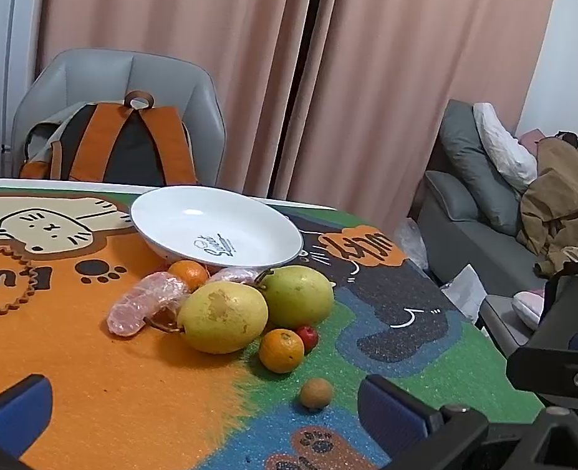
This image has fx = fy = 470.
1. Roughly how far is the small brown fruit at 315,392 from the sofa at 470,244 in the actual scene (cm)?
180.5
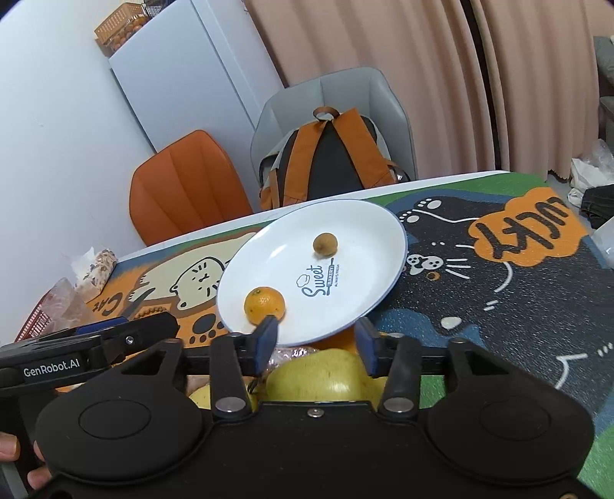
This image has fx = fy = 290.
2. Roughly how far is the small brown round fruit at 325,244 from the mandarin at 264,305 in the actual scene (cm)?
10.0
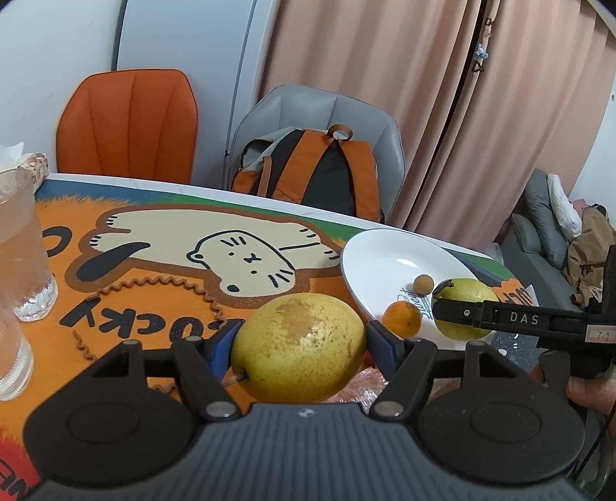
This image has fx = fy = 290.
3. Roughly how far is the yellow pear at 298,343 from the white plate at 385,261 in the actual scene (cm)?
26.9
